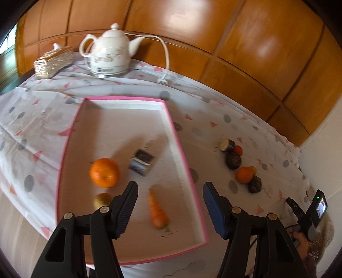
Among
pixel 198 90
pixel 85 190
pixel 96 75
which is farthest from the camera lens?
pixel 198 90

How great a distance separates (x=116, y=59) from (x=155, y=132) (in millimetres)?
297

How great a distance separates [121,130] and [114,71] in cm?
27.0

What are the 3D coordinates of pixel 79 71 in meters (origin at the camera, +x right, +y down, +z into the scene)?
(-0.355, -0.303, 0.354)

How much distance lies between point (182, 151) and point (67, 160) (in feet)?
0.617

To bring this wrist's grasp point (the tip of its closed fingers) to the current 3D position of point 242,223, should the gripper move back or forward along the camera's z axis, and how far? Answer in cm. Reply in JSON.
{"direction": "back", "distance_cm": 7.1}

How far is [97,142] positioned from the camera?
209 millimetres

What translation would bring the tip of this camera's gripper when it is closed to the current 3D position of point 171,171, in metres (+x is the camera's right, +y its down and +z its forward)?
(0.004, 0.004, 0.090)

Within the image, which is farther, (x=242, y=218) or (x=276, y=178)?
(x=276, y=178)

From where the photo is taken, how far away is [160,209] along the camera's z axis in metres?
0.161

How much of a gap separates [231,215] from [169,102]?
33.2 cm

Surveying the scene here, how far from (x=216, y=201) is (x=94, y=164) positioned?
0.150 m

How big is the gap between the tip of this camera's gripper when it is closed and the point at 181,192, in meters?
0.081

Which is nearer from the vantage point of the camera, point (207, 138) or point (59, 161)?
point (59, 161)

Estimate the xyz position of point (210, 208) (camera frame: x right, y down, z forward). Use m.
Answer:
(0.032, 0.047, 0.093)

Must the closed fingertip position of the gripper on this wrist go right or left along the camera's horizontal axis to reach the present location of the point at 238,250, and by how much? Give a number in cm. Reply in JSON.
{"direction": "right", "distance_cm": 3.2}

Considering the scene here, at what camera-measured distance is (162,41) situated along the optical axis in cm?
33.2

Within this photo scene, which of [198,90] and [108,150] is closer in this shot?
[108,150]

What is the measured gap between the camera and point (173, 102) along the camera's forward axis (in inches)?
14.07

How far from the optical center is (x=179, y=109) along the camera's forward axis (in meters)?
0.350

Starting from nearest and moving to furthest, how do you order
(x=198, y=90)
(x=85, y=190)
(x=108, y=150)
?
1. (x=85, y=190)
2. (x=108, y=150)
3. (x=198, y=90)

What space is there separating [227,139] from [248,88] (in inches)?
13.23

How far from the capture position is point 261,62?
34.0 centimetres

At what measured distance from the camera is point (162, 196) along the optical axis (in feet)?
0.621

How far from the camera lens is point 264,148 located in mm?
401

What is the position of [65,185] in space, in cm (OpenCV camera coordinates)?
(-15.0, 5.3, 14.0)

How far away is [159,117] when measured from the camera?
0.967 feet
